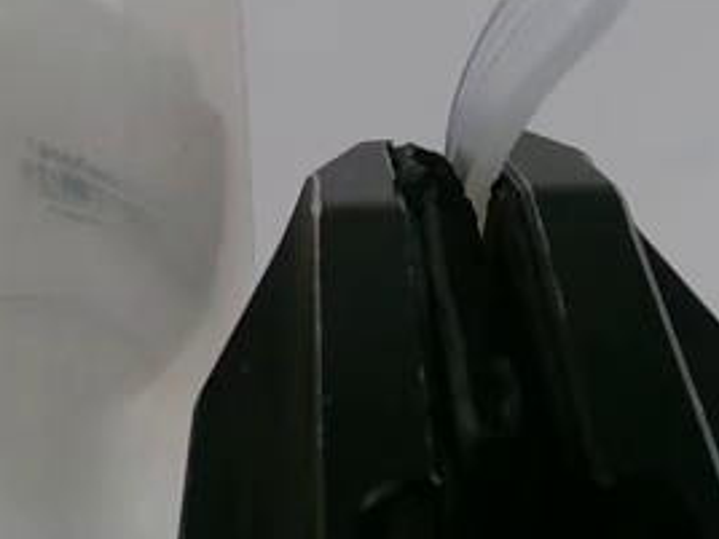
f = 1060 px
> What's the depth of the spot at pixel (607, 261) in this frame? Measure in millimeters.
67 millimeters from the camera.
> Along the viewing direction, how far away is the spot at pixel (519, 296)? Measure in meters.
Somewhere near 0.068 meters.
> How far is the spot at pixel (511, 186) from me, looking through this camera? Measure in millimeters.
Depth: 72 millimeters.
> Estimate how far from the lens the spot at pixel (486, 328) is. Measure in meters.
It's about 0.069 meters away.
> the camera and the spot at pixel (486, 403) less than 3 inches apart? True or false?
true
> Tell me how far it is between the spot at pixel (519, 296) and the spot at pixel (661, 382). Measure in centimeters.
Just about 1.0 centimeters.
